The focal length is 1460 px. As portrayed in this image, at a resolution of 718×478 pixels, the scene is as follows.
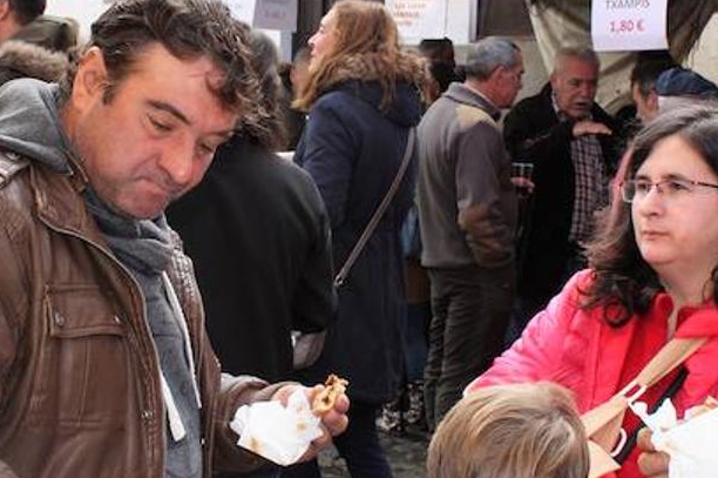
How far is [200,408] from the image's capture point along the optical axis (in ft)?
7.36

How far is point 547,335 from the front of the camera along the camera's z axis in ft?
9.43

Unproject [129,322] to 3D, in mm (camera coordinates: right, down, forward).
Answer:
(-304, 110, 1934)

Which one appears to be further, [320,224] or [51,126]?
[320,224]

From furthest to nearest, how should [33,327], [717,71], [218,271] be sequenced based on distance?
1. [717,71]
2. [218,271]
3. [33,327]

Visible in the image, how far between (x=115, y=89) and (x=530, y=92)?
963 centimetres

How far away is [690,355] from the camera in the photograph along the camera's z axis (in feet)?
8.71

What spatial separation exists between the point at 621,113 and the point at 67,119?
230 inches

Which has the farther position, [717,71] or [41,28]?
[717,71]

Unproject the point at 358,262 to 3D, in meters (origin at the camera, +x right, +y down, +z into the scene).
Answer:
(0.00, 0.08, 5.05)

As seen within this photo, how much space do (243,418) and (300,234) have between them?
1.69 m

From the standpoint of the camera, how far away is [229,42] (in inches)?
79.9

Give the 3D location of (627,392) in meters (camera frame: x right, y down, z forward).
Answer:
(0.47, 0.27, 2.59)

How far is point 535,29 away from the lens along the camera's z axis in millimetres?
8526

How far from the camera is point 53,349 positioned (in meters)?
1.87

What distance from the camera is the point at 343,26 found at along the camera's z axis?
5.01 metres

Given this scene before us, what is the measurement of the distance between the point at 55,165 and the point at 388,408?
5.63 meters

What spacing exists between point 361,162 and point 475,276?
4.46 feet

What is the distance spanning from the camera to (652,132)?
2.93 meters

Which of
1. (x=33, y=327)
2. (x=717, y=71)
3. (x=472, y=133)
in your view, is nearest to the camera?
(x=33, y=327)

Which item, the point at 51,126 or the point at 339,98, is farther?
the point at 339,98

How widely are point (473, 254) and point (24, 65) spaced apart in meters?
2.50

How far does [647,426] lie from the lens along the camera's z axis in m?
2.32
